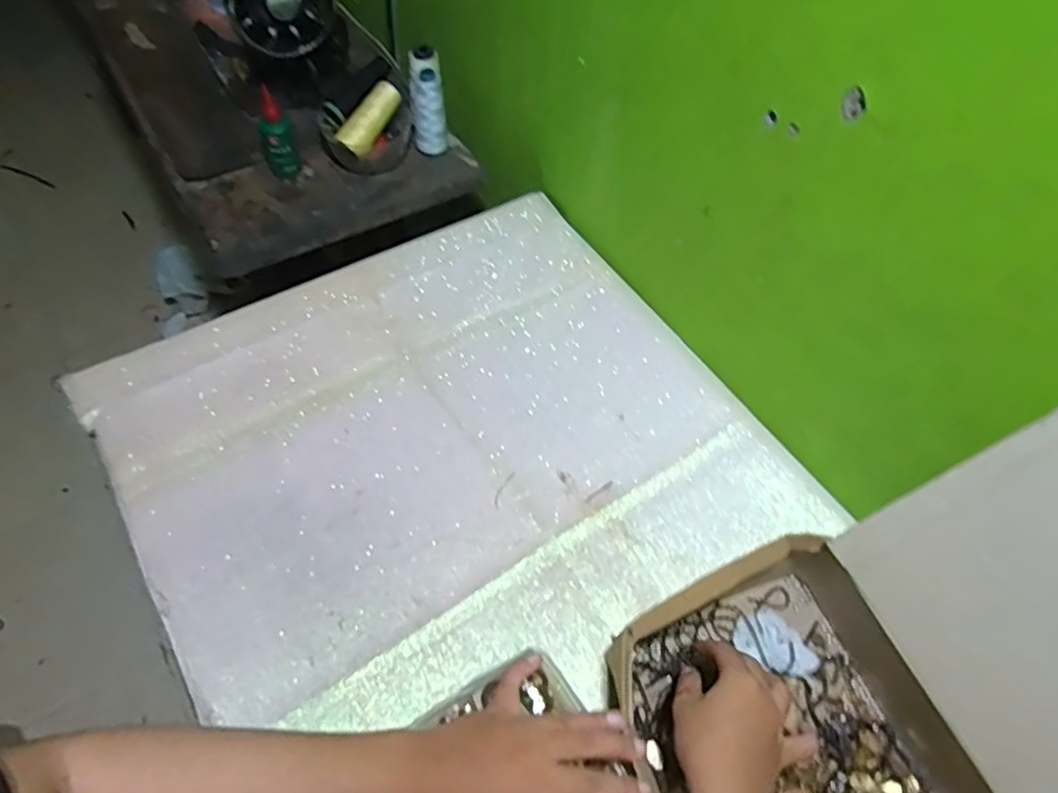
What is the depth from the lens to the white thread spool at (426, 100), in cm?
91.0
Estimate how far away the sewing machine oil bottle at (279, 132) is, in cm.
86.9
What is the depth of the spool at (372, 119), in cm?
89.8
